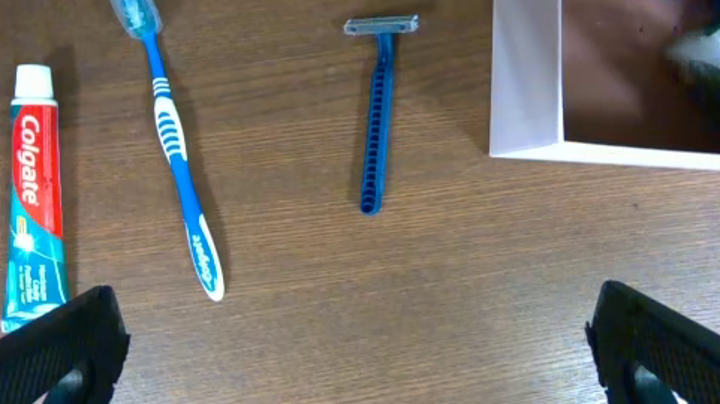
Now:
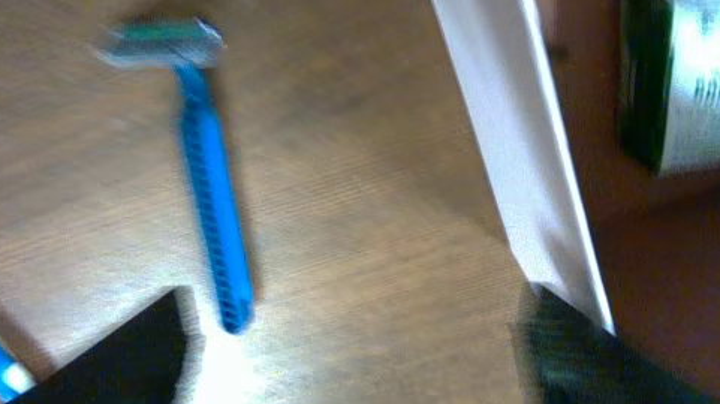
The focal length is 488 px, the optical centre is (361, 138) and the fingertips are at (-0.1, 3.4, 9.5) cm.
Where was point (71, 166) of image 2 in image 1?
[292, 88]
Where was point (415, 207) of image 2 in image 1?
[492, 157]
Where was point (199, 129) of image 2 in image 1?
[385, 75]
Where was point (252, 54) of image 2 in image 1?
[417, 49]
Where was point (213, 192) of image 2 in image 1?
[382, 113]
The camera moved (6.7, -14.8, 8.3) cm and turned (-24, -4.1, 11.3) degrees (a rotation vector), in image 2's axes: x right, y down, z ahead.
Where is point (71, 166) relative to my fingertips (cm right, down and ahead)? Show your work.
Match in image 1: (292, 88)
Lens distortion: small
Corrected for the turn = (292, 88) rotated by (24, 4.1, -11.3) degrees = (289, -125)
Disparity in y = -125 - 166 = -291 px
Pixels from centre = -125 - 138 = -263 px
Depth = (focal length × move down - pixels from centre × move ahead) / disparity = (488 × (-14.8) - (-263) × 8.3) / (-291) = (-7222.4 - (-2182.9)) / (-291) = -5039.5 / (-291) = 17.3 cm
Right of the camera = (x - centre x) × depth / focal length = (71 - 361) × 17.3 / 488 = -10.3 cm
Down from the camera = (y - centre y) × depth / focal length = (166 - 138) × 17.3 / 488 = 1.0 cm
From the fingertips = (right, down, depth) - fingertips = (-10.3, 1.0, 17.3) - (-0.1, 3.4, 9.5) = (-10.2, -2.4, 7.8) cm
If I closed now, would that point be between the fingertips? no
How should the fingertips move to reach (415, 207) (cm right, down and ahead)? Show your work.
Match in image 1: (492, 157)
Lens distortion: small
Corrected for the turn = (492, 157) rotated by (24, 4.1, -11.3) degrees = (524, -92)
Disparity in y = -92 - 207 = -299 px
Pixels from centre = -92 - 138 = -230 px
Depth = (focal length × move down - pixels from centre × move ahead) / disparity = (488 × (-14.8) - (-230) × 8.3) / (-299) = (-7222.4 - (-1909)) / (-299) = -5313.4 / (-299) = 17.8 cm
Right of the camera = (x - centre x) × depth / focal length = (415 - 361) × 17.8 / 488 = 2.0 cm
Down from the camera = (y - centre y) × depth / focal length = (207 - 138) × 17.8 / 488 = 2.5 cm
From the fingertips = (right, down, depth) - fingertips = (2.0, 2.5, 17.8) - (-0.1, 3.4, 9.5) = (2.1, -0.9, 8.3) cm
If I closed now, would that point be between the fingertips? no
